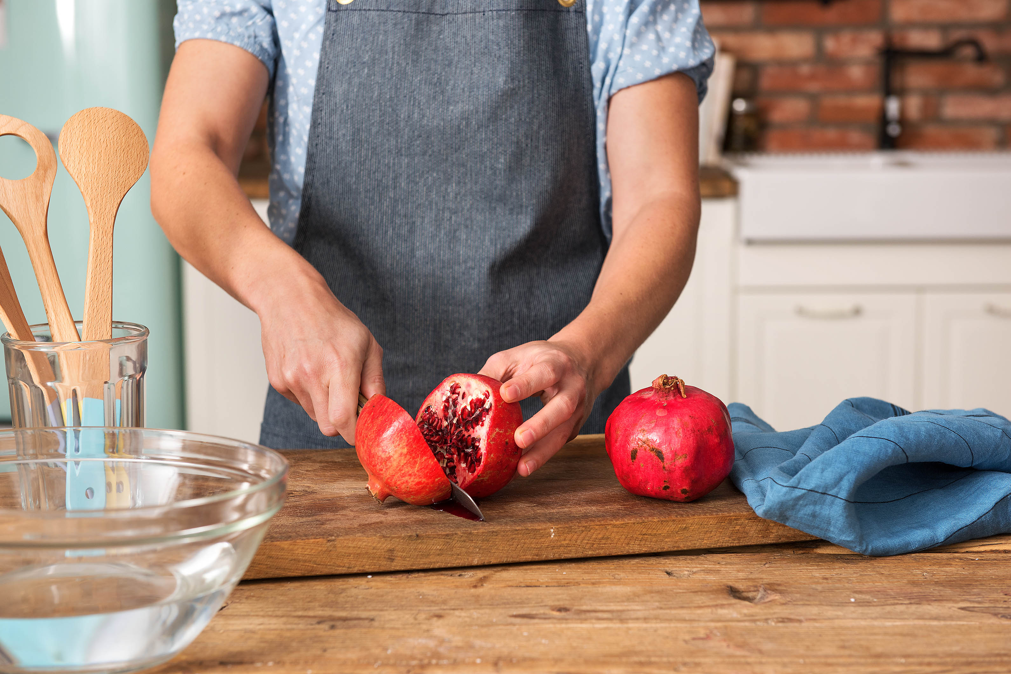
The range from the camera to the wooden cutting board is 898mm.
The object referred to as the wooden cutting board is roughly 360mm long.
